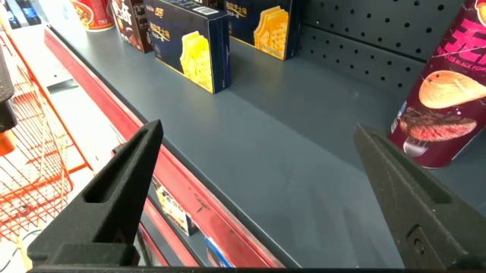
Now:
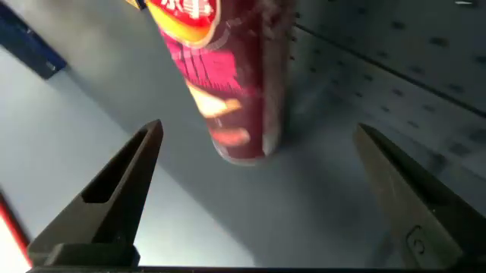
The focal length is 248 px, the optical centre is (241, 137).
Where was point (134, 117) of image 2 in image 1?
[274, 108]
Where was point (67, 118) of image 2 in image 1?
[211, 106]
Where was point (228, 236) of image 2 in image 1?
hidden
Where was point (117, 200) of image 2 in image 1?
on the gripper
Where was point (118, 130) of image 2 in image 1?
[263, 116]
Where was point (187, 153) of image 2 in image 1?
[333, 133]
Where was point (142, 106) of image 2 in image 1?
[278, 101]
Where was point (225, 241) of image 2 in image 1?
hidden
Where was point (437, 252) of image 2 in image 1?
on the gripper
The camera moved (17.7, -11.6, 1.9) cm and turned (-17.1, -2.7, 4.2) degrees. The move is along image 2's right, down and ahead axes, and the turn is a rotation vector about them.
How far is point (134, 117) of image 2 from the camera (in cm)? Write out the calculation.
Same point in image 1: (274, 108)
Lens distortion: small
With the camera's turn undone = (274, 108) rotated by (17.1, 2.7, -4.2) degrees = (284, 24)
Parallax in x = 284 − 134 = 150 px
Pixels from centre = 284 − 241 = 43 px
Depth = (focal length × move right − pixels from centre × move ahead) / parallax = (248 × 17.7 − 43 × 1.9) / 150 = (4389.6 − 81.7) / 150 = 4307.9 / 150 = 28.7 cm
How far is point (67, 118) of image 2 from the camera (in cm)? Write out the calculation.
Same point in image 1: (211, 106)
Lens distortion: small
With the camera's turn undone = (211, 106) rotated by (17.1, 2.7, -4.2) degrees = (216, 28)
Parallax in x = 216 − 67 = 149 px
Pixels from centre = 216 − 241 = -25 px
Depth = (focal length × move right − pixels from centre × move ahead) / parallax = (248 × 17.7 − (-25) × 1.9) / 149 = (4389.6 − (-47.5)) / 149 = 4437.1 / 149 = 29.8 cm
